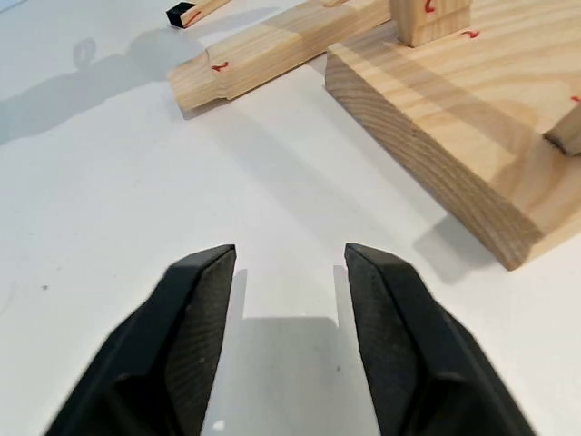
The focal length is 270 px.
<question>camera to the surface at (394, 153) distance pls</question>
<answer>14.4 centimeters.</answer>
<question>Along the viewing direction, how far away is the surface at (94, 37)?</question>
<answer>26.7 centimeters.</answer>
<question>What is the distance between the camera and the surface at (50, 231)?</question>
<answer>14.9 centimeters.</answer>
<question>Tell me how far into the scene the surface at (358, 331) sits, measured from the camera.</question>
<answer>9.3 centimeters.</answer>
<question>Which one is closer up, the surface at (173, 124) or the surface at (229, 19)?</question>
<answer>The surface at (173, 124).</answer>
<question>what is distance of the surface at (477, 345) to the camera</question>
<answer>5.9 centimeters.</answer>
